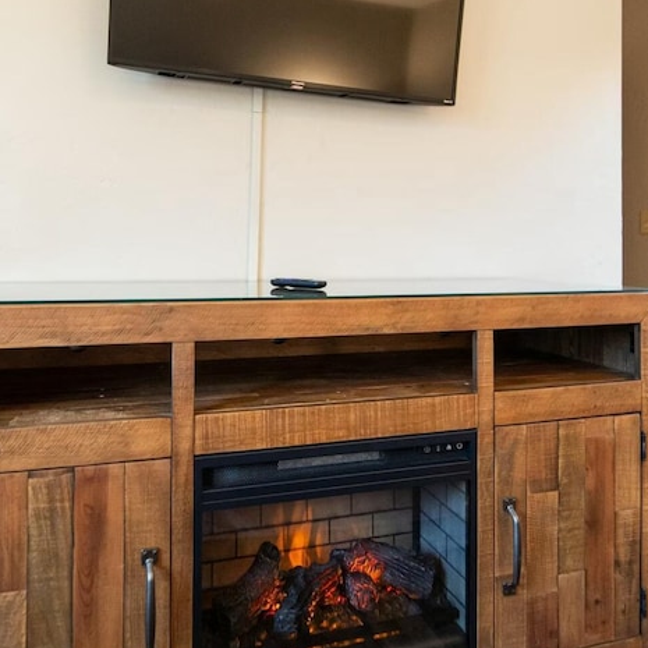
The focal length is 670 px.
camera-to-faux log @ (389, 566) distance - 1.52 m
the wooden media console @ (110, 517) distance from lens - 1.22 m
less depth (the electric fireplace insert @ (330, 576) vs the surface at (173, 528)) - the surface at (173, 528)
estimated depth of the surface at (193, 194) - 1.77 m
